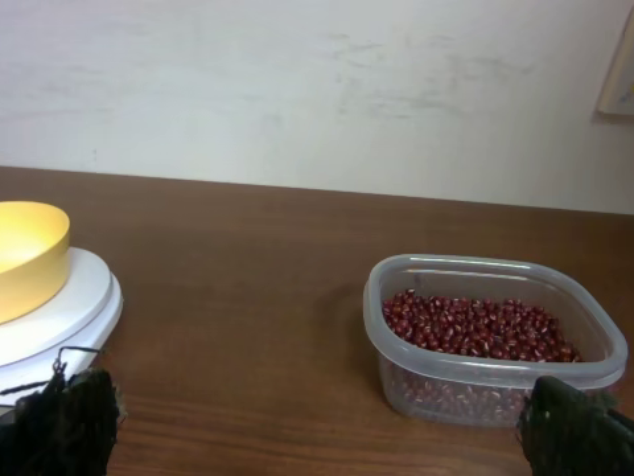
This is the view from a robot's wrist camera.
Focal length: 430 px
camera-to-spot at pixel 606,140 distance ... 57 centimeters
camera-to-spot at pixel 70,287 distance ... 34 centimeters
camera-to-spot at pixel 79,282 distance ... 34 centimeters
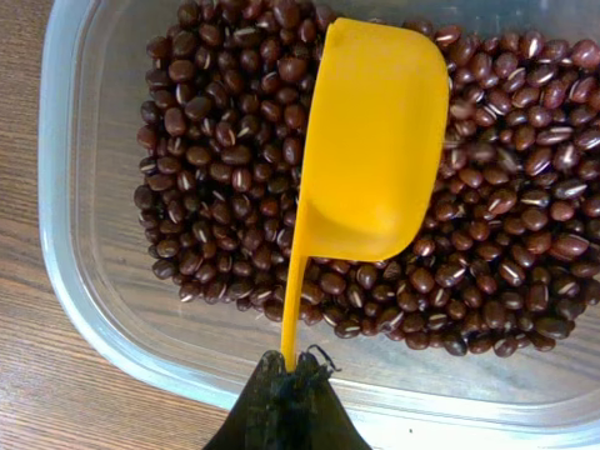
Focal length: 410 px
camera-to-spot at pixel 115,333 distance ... 18 centimeters
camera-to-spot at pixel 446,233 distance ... 12 centimeters
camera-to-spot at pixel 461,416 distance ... 17 centimeters
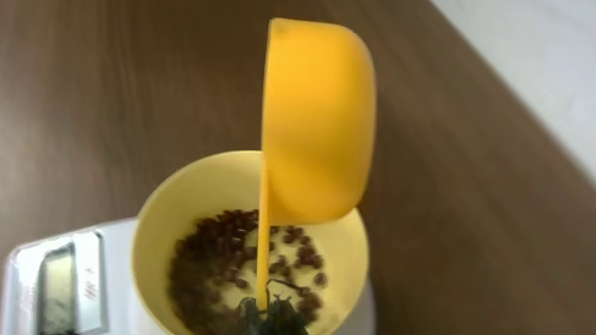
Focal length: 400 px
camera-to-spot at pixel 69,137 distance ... 33 centimeters
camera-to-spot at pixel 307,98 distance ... 10 centimeters
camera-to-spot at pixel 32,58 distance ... 39 centimeters
